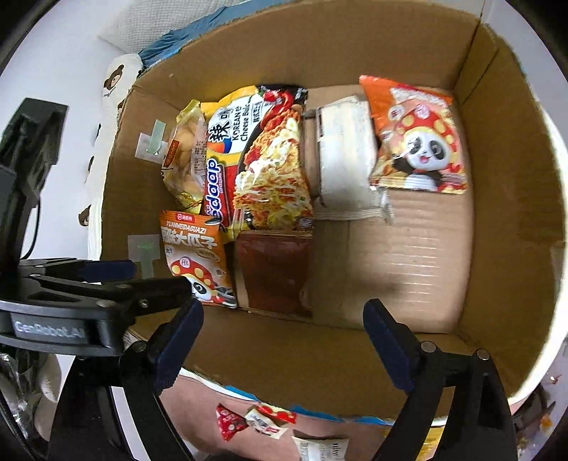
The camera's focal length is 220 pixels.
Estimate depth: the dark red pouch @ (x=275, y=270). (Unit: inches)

approx. 7.4 in

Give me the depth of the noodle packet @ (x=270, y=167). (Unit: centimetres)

approx. 17.4 cm

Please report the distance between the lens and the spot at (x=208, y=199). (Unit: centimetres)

approx. 18.9 cm

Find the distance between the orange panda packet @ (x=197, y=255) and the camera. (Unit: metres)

approx. 0.194 m

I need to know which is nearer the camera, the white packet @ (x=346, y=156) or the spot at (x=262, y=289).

the white packet @ (x=346, y=156)

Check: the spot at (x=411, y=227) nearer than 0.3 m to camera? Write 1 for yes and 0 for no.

1

